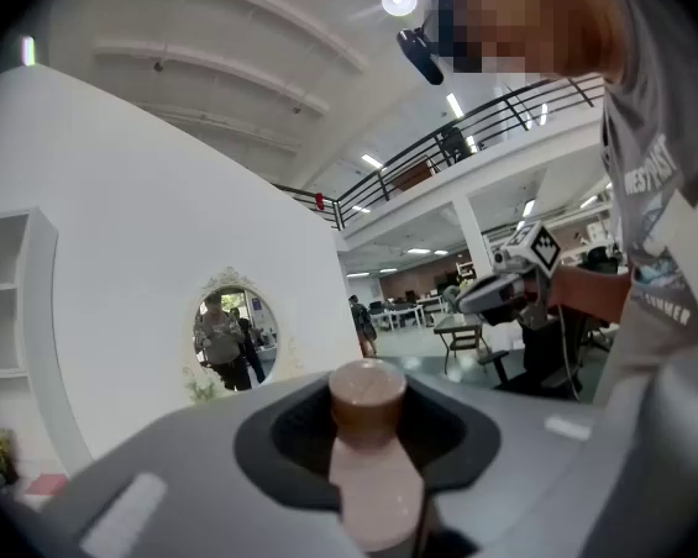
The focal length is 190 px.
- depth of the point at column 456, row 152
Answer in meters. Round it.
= 2.72
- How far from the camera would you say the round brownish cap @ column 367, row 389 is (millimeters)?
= 87
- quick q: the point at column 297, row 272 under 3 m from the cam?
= Yes
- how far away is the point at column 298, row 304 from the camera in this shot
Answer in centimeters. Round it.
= 127
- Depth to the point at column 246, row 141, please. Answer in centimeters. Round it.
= 414
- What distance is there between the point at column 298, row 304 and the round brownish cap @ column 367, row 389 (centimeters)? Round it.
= 124
